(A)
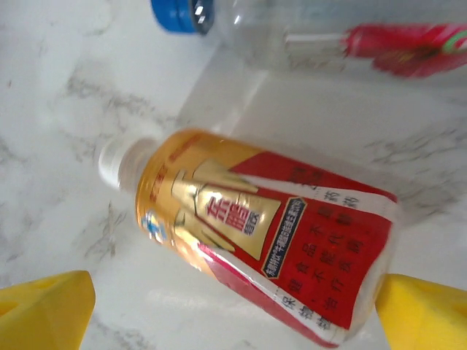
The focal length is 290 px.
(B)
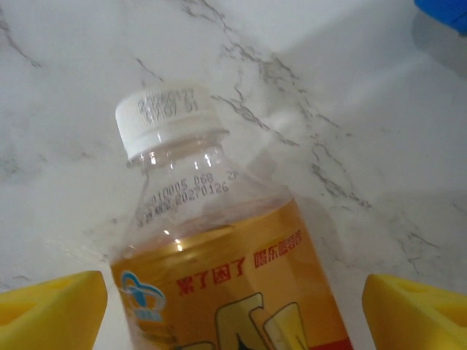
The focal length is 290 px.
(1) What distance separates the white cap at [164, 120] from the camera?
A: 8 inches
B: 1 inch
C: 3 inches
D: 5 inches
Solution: D
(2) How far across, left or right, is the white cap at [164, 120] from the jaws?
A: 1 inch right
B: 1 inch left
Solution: B
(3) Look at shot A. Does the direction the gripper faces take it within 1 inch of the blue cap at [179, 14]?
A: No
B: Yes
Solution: A
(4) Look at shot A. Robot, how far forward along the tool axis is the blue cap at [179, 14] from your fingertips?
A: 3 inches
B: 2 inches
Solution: A
